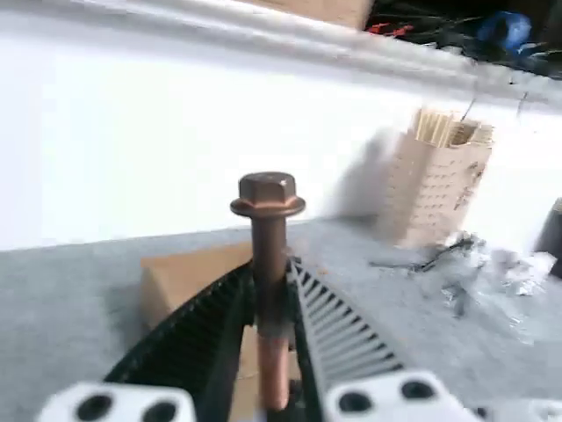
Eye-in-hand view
> Where along the depth axis is the spot at x=222, y=297, counting from the camera, in cm? Answer in JSON.
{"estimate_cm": 10.9}
> From the camera, how far is the bolt at pixel x=268, y=206, in cm? Answer in JSON.
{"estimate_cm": 10.9}
> Please estimate how far the bolt at pixel x=268, y=206 lies from the spot at x=341, y=37. Answer in cm. Answer in JSON.
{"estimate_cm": 48.2}
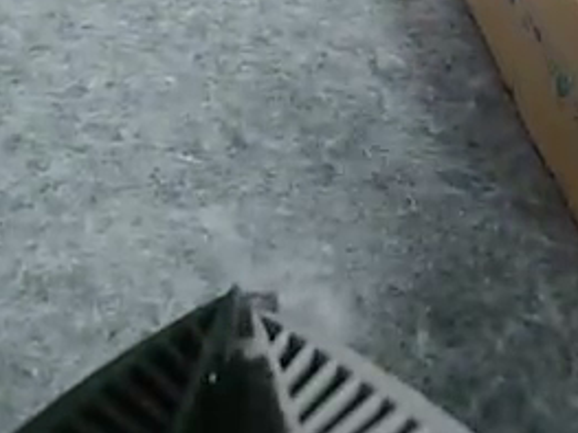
> Where along the depth axis is the box at pixel x=565, y=67, counting from the camera, in cm? Answer in JSON.
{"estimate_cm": 29.4}
> From the camera, how far is the spot at x=480, y=220, in cm? Answer in JSON.
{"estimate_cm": 29.1}
> Please estimate how far the spot at x=99, y=297 lies from the box at pixel x=565, y=67. Answer in cm. Answer in JSON.
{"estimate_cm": 15.2}
